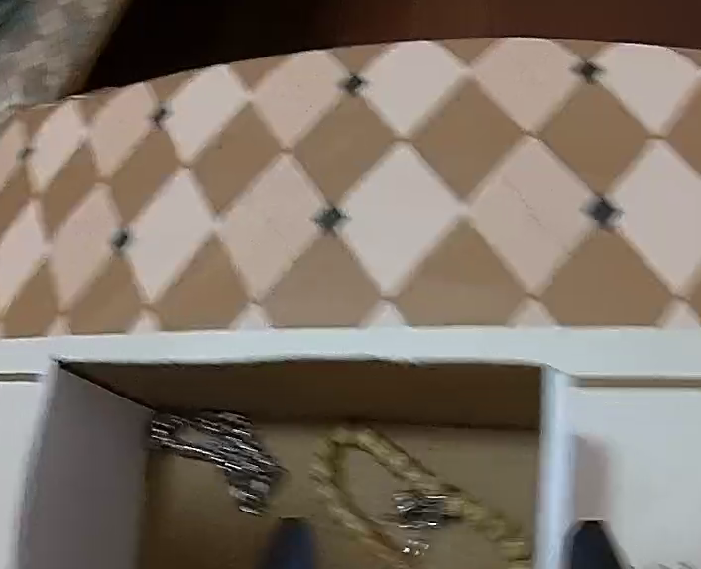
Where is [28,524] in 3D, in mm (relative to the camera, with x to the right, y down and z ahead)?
(-118, 79, 183)

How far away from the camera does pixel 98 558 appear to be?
21.5cm

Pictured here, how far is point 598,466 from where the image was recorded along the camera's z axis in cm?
20.3

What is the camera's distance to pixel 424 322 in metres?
0.247

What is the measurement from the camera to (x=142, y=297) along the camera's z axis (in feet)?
0.972

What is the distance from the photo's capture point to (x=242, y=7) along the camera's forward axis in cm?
112.3

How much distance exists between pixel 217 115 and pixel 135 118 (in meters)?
0.064

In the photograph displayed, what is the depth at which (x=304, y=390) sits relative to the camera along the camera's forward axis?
20.4 cm

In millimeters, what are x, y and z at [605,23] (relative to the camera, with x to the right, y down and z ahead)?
(394, -443, 876)

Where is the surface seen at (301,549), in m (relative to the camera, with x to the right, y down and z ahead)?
(-0.010, 0.047, 0.103)

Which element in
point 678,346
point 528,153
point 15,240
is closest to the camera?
point 678,346

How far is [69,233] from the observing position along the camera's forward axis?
1.097 ft

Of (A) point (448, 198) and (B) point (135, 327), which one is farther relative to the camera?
(B) point (135, 327)

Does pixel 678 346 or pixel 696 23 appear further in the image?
pixel 696 23

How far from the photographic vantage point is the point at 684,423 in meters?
0.199

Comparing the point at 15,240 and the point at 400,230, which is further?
the point at 15,240

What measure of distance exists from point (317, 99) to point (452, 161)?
0.285 ft

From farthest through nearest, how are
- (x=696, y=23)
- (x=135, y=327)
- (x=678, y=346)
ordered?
(x=696, y=23), (x=135, y=327), (x=678, y=346)

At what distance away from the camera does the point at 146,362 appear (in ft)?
0.643

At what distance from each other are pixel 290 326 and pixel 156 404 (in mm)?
67

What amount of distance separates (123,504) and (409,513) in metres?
0.123

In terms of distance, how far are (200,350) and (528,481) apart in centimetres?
15.4

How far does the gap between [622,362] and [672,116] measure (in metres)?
0.129
